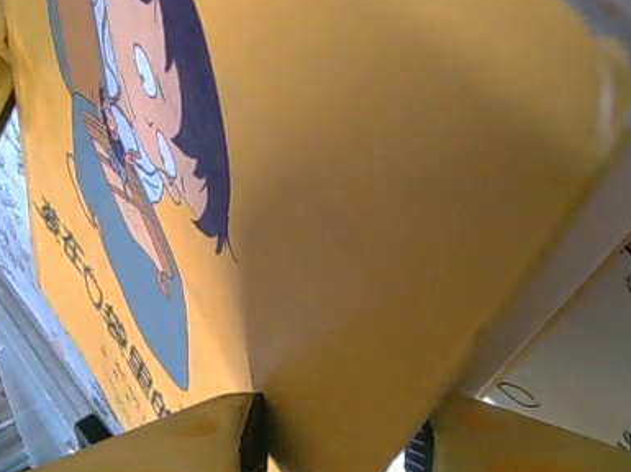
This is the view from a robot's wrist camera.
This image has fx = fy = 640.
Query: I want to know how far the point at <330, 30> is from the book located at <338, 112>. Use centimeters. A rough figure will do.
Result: 1
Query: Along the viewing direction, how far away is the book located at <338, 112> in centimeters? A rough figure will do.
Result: 7
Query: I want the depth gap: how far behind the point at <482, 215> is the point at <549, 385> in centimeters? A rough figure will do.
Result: 3
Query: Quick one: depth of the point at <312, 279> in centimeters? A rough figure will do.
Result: 8
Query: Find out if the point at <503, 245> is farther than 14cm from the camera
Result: Nope.
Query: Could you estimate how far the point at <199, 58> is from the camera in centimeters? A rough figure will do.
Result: 9
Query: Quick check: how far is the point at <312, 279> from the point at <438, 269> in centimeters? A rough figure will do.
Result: 2
